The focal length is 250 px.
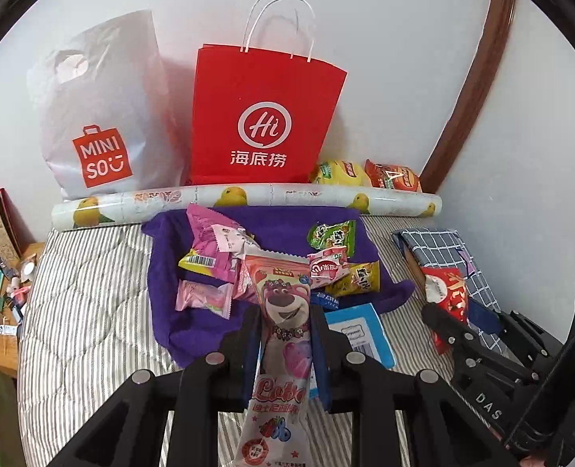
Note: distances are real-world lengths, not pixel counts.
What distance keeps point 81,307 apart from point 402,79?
2.510ft

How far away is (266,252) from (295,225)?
285mm

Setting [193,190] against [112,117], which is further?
[193,190]

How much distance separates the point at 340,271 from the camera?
1.131ft

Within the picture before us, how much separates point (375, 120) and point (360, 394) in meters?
0.613

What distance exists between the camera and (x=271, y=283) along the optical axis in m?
0.122

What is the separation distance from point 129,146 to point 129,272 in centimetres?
18.3

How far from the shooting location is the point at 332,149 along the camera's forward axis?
1.868ft

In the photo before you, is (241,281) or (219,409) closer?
(219,409)

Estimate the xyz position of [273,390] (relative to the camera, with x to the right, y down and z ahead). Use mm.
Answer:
(-6, 69, 92)

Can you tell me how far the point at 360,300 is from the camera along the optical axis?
0.343 meters

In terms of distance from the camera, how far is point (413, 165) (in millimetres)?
683

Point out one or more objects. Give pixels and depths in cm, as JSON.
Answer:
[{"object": "purple cloth", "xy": [174, 259], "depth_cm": 29.7}, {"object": "lemon-print roll", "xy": [248, 201], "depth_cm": 38.8}, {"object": "striped bed", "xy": [89, 292], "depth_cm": 25.4}, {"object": "long pink bear-print snack packet", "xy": [284, 312], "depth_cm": 11.2}, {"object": "red paper bag", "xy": [264, 113], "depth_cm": 34.1}]

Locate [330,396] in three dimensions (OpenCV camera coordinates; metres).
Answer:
(0.013, 0.049, 0.061)

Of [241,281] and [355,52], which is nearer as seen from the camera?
[241,281]

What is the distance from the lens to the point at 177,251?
0.315 m

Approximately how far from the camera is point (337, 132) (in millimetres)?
538

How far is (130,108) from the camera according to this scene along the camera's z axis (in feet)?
0.796
